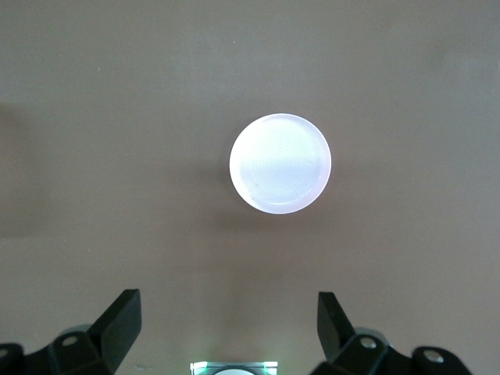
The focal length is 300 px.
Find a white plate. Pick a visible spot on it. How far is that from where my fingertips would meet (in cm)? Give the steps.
Where the fingertips would meet: at (232, 298), depth ≈ 16.4 cm
White plate: at (280, 160), depth ≈ 56.2 cm
Forward = object depth - fingertip depth = 56.2 - 16.4 = 39.8 cm
Right of the fingertips ≈ 6.3 cm
Down from the fingertips ≈ -11.2 cm
Distance = sqrt(forward^2 + right^2 + down^2) = sqrt(39.8^2 + 6.3^2 + (-11.2)^2) = 41.8 cm
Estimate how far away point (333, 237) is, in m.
0.604
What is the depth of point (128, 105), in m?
0.539
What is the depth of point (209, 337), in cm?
65.8
